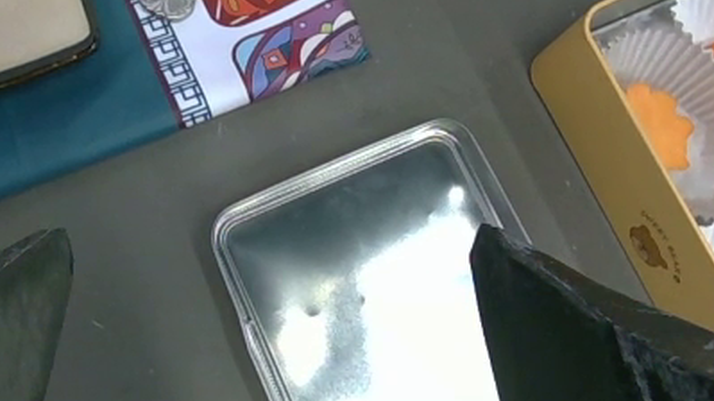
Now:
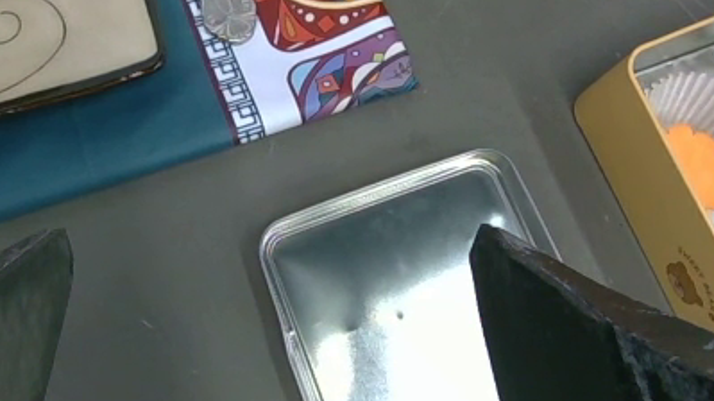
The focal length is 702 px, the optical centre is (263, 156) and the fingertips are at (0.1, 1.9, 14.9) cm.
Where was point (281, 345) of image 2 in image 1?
[240, 336]
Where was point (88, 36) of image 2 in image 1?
[15, 20]
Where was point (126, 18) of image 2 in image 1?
out of view
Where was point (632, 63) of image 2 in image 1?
[588, 22]
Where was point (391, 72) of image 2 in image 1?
[340, 43]
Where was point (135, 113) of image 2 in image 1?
[70, 101]
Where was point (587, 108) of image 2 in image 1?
[544, 71]
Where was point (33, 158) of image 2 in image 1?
out of view
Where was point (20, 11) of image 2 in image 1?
out of view
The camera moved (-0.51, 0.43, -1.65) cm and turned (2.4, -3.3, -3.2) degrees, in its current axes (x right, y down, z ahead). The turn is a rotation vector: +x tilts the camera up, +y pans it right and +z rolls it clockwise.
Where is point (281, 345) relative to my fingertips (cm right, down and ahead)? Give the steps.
Match in image 1: (240, 336)
Lens distortion: small
Corrected for the turn = (240, 336) rotated by (-2.4, 3.3, 3.2) degrees = (269, 367)
Disparity in y = 367 - 345 = 22 px
Pixels from centre = 367 - 156 = 211 px
Depth = (focal length × move down - pixels from centre × move ahead) / disparity = (702 × 0.43 - 211 × (-1.65)) / 22 = (301.86 - (-348.15)) / 22 = 650.01 / 22 = 29.5 cm
Right of the camera = (x - centre x) × depth / focal length = (281 - 263) × 29.5 / 702 = 0.8 cm
Down from the camera = (y - centre y) × depth / focal length = (345 - 156) × 29.5 / 702 = 7.9 cm
From the fingertips = (right, down, depth) - fingertips = (0.8, 7.9, 29.5) - (0.1, 1.9, 14.9) = (0.7, 6.0, 14.6) cm
Between the fingers? no
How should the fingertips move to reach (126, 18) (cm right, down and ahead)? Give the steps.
Match in image 1: out of view, so can't triangulate
Estimated depth ≈ 31.3 cm
Right of the camera = (x - centre x) × depth / focal length = (126 - 263) × 31.3 / 702 = -6.1 cm
Down from the camera = (y - centre y) × depth / focal length = (18 - 156) × 31.3 / 702 = -6.2 cm
From the fingertips = (right, down, depth) - fingertips = (-6.1, -6.2, 31.3) - (0.1, 1.9, 14.9) = (-6.2, -8.1, 16.4) cm
Between the fingers? no
